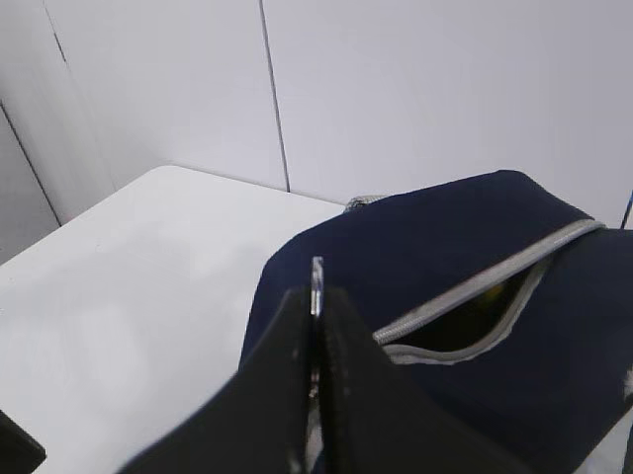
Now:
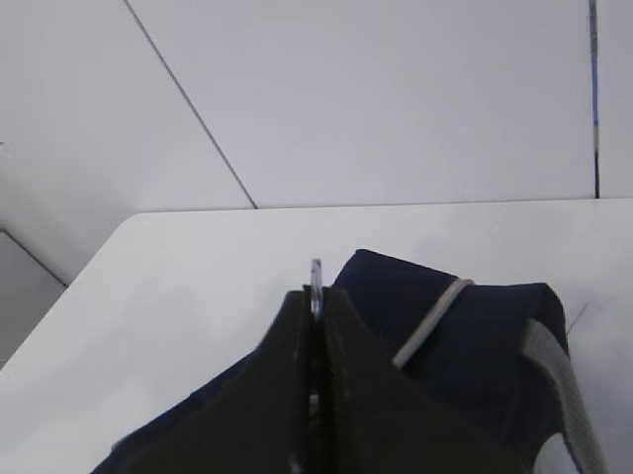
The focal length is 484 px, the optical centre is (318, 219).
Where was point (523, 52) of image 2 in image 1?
[593, 119]
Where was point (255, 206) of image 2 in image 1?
[288, 190]
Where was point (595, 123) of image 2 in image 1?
out of view
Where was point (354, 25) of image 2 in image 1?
[453, 51]
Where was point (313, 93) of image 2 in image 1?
[390, 100]
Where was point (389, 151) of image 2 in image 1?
[438, 173]
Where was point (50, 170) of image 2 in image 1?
[100, 98]
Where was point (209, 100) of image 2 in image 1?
[289, 78]
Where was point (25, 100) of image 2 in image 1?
[108, 25]
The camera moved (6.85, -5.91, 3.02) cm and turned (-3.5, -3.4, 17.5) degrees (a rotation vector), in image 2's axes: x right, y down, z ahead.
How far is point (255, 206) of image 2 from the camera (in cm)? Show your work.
Same point in image 1: (288, 190)
Lens distortion: small
Without the rotation = (288, 190) rotated by (3.5, 3.4, -17.5) degrees = (304, 167)
Disparity in x = 304 − 255 = 49 px
Pixels from centre = 304 − 318 = -14 px
Depth = (focal length × move right − pixels from centre × move ahead) ÷ disparity = (484 × 6.85 − (-14) × 3.02) ÷ 49 = (3315.4 − (-42.28)) ÷ 49 = 3357.68 ÷ 49 = 68.5 cm
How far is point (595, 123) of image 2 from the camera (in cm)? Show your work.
Same point in image 1: out of view, so can't triangulate
Depth by eye ≈ 42.2 cm
